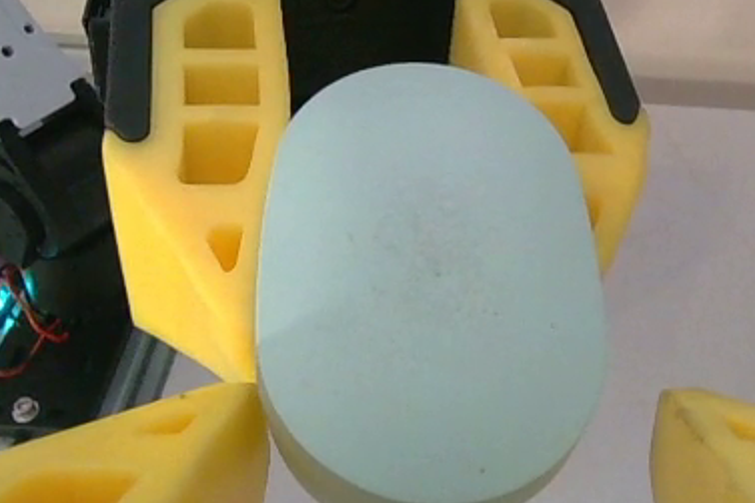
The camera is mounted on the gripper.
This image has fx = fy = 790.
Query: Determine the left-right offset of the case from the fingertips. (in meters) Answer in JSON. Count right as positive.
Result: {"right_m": -0.004}
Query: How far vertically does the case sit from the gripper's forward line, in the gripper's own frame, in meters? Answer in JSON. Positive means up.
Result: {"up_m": 0.019}
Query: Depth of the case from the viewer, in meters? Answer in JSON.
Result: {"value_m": 0.085}
